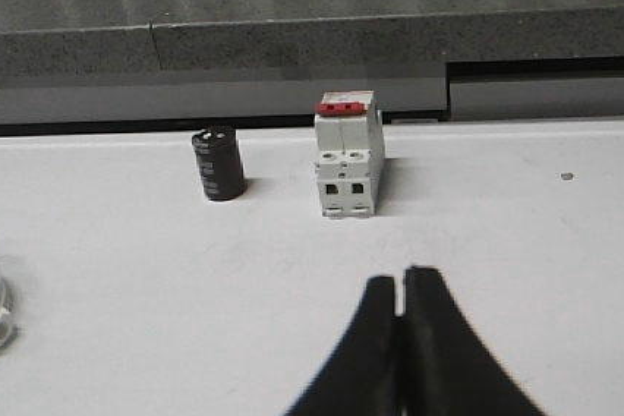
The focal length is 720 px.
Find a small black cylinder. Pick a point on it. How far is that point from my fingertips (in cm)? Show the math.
Where the fingertips would meet: pixel (416, 328), depth: about 11.7 cm
Small black cylinder: pixel (216, 144), depth: about 48.8 cm
Ahead = object depth - fingertip depth = 48.8 - 11.7 = 37.1 cm
Right of the fingertips: about -12.6 cm
Down from the fingertips: about -2.3 cm
Distance = sqrt(ahead^2 + right^2 + down^2) = sqrt(37.1^2 + (-12.6)^2 + (-2.3)^2) = 39.2 cm
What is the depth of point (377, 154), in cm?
49.9
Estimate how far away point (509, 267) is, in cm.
41.8
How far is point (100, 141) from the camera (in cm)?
60.9
